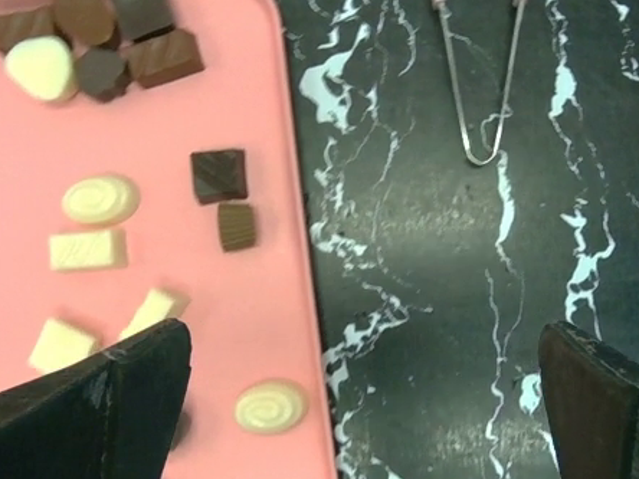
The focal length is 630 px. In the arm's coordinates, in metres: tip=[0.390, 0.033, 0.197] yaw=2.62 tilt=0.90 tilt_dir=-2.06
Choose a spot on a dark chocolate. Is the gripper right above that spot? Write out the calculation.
Dark chocolate: pixel (140, 0)
Spot straight below the gripper: (387, 302)
Gap right in the picture ~ -0.123 m
Gap up in the picture ~ 0.153 m
Picture right, in the arm's axes = (cos(yaw), sin(yaw)) = (cos(2.62), sin(2.62)) = (-0.867, 0.498)
Picture up, in the arm's axes = (-sin(yaw), cos(yaw)) = (-0.498, -0.867)
Move = gap right * picture right + gap up * picture up = -0.123 * (-0.867, 0.498) + 0.153 * (-0.498, -0.867) = (0.030, -0.194) m
New position = tip + move = (0.390, 0.033) + (0.030, -0.194) = (0.420, -0.161) m
Length of the move = sqrt(0.030**2 + (-0.194)**2) = 0.196 m
Lined up (within 0.02 m)? 0.196 >= 0.02, so no
